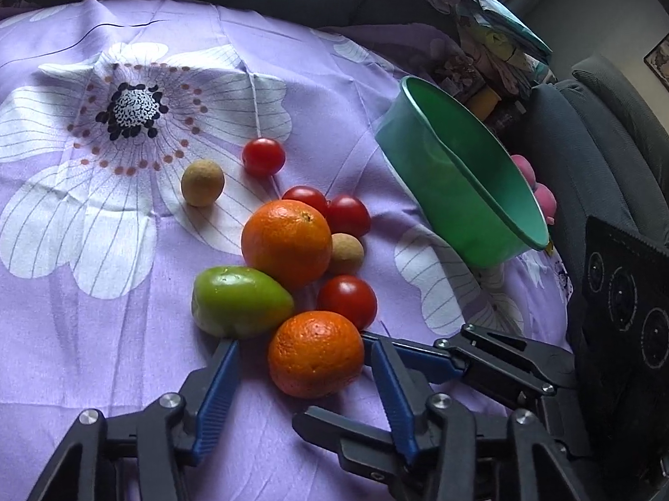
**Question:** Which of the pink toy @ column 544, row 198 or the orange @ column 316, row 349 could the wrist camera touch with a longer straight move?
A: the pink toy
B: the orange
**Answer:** A

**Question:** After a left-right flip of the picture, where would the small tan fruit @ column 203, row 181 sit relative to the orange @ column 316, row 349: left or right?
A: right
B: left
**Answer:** A

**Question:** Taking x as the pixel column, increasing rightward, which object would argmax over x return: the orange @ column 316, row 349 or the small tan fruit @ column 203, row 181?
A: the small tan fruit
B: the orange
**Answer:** B

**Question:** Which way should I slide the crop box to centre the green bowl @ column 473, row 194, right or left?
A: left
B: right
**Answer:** B

